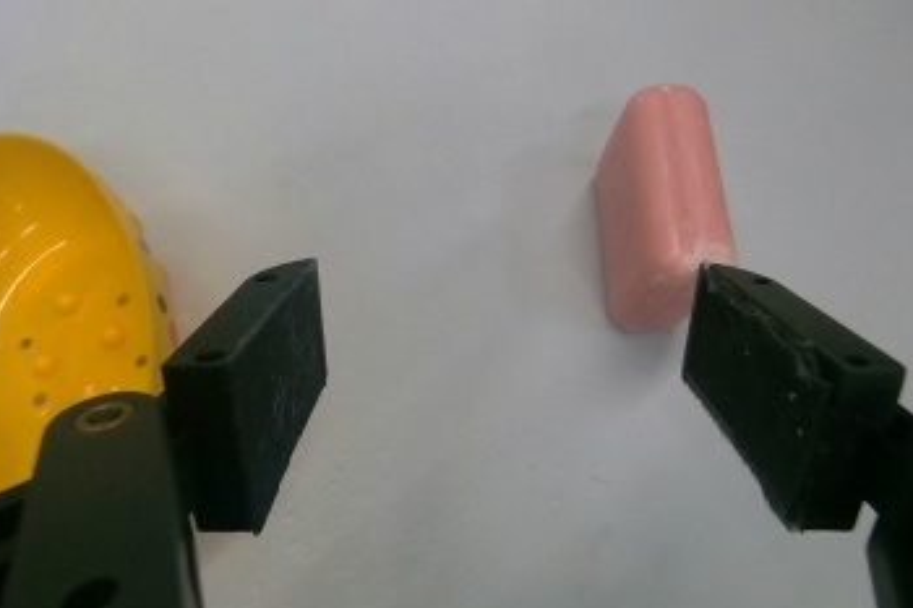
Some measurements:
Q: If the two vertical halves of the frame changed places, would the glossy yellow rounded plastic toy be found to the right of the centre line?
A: yes
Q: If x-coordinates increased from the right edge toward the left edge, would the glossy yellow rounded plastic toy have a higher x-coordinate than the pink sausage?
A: yes
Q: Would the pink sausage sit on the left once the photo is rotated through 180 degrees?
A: yes
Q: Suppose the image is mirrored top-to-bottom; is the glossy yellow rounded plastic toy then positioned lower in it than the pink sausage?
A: no
